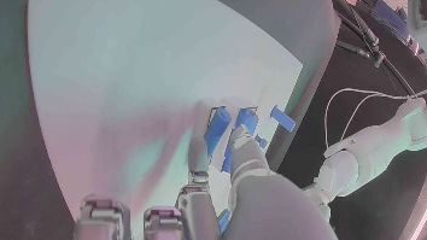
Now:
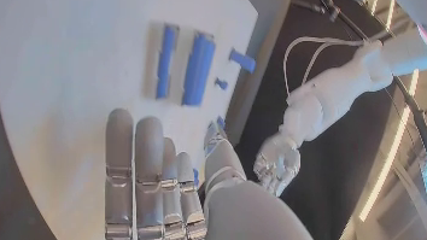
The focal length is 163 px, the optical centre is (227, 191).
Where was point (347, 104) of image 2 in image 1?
[385, 163]
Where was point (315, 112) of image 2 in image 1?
[351, 169]
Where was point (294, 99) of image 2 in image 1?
[332, 154]
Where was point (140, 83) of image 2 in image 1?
[185, 155]
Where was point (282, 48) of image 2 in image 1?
[324, 98]
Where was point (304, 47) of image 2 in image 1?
[347, 98]
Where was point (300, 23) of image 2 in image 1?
[344, 70]
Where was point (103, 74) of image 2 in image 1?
[152, 152]
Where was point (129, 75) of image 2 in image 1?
[176, 150]
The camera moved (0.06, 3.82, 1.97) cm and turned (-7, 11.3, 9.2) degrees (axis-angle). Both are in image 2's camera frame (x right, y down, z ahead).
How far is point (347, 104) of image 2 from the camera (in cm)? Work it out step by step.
Same point in image 1: (385, 163)
Lens distortion: too large to triangulate
Depth by eye ≈ 36.0 cm
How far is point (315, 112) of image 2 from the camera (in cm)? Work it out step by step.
Same point in image 1: (351, 169)
Lens distortion: too large to triangulate
Depth by eye ≈ 37.0 cm
